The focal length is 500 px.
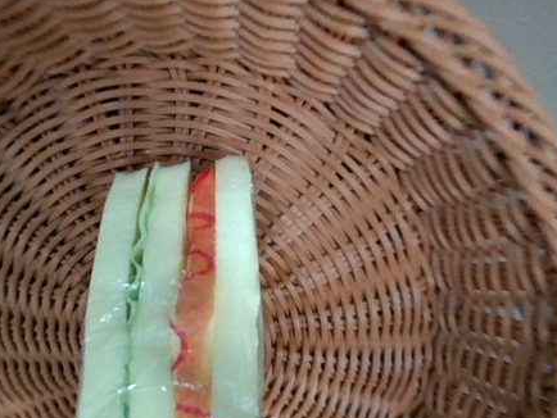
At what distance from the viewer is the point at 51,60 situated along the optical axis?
175 mm

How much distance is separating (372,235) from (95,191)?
110 mm

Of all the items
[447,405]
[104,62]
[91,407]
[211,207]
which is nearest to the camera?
[91,407]

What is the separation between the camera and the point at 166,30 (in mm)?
172

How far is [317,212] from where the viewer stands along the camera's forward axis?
0.20 m

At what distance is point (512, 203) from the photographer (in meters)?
0.17

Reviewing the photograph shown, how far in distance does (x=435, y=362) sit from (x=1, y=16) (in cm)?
20.2

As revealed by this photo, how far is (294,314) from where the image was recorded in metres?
0.20

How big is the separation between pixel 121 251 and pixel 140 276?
0.44 inches

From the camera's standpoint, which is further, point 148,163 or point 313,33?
point 148,163

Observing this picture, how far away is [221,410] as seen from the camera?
125mm

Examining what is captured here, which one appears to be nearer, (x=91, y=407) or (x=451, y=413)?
(x=91, y=407)

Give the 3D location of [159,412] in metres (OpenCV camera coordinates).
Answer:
(-0.031, 0.053, 0.123)

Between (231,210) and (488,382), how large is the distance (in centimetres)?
12.0

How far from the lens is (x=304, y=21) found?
0.16 metres

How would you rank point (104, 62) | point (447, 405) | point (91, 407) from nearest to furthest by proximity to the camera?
1. point (91, 407)
2. point (104, 62)
3. point (447, 405)

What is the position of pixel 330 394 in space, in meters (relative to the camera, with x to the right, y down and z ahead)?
(0.022, 0.078, 0.206)

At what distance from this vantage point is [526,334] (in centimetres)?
17.7

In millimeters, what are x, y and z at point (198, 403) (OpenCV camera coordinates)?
(-21, 51, 125)

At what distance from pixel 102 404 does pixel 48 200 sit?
97 millimetres

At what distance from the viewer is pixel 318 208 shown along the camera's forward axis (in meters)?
0.20

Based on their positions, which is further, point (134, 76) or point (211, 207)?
point (134, 76)

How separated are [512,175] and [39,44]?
0.529 feet
